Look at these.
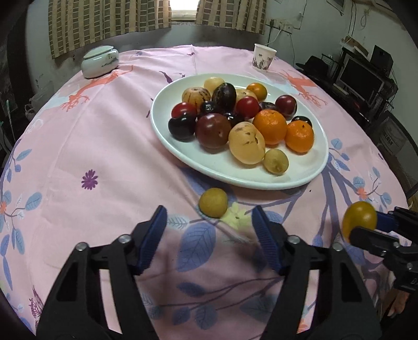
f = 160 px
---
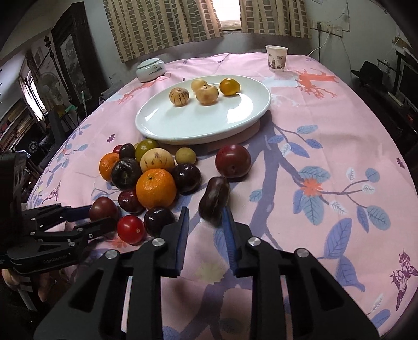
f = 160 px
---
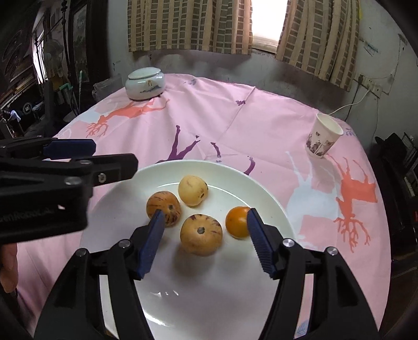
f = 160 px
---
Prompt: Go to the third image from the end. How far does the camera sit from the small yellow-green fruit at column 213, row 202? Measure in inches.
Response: About 5.1 in.

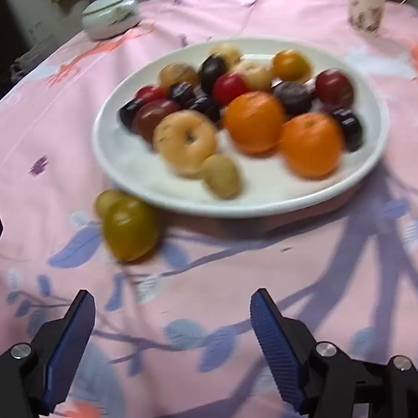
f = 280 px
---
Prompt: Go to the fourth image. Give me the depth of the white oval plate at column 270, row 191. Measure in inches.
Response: Close to 7.2 in.

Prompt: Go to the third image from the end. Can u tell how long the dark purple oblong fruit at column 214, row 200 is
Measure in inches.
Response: 1.7 in, roughly.

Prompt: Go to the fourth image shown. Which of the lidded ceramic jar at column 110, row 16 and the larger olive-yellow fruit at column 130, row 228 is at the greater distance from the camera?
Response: The farther one is the lidded ceramic jar.

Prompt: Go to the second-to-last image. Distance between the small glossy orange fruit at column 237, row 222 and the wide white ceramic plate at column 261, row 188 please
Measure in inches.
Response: roughly 2.4 in

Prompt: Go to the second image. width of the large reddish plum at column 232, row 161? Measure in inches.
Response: Looks like 1.6 in.

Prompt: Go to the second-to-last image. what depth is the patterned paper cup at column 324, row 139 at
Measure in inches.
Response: Around 10.0 in.

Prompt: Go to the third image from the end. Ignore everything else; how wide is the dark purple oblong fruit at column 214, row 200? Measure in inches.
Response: It's about 0.9 in across.

